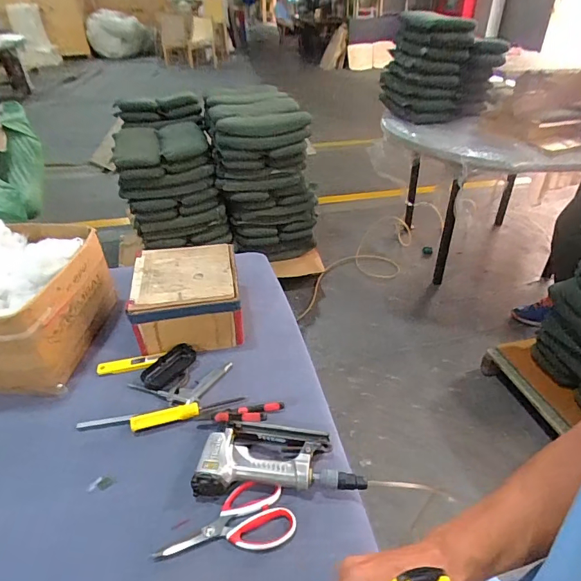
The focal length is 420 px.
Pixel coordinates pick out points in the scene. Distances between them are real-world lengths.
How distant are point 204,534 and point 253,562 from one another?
0.078 meters

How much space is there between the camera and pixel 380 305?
2139 mm

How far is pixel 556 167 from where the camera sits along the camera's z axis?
5.360 ft

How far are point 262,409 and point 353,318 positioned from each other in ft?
4.583

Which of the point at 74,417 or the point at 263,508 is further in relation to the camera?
the point at 74,417

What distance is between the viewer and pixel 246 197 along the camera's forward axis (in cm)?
212.8

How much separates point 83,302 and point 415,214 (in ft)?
7.633

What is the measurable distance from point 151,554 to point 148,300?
0.428 m

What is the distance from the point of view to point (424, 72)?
1.554 meters

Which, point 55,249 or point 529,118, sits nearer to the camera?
point 55,249

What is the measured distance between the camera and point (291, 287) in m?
2.231

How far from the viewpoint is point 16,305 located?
74.2cm

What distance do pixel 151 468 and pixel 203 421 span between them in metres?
0.106

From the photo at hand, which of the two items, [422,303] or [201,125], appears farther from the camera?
[201,125]

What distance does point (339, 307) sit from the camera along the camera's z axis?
88.02 inches

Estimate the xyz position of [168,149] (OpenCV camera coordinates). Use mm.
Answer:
(-645, -747, 2232)

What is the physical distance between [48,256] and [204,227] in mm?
1358

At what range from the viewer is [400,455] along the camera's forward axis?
59.26 inches

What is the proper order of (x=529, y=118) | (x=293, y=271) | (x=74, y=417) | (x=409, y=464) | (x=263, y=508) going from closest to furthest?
(x=263, y=508) → (x=74, y=417) → (x=409, y=464) → (x=529, y=118) → (x=293, y=271)

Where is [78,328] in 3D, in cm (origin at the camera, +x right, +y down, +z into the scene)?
(-42.2, 7.5, 83.7)

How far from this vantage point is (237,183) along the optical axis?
2087 millimetres

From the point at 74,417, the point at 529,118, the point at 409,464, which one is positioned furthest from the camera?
the point at 529,118

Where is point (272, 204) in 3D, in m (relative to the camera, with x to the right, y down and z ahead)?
(-0.094, -0.441, 2.167)
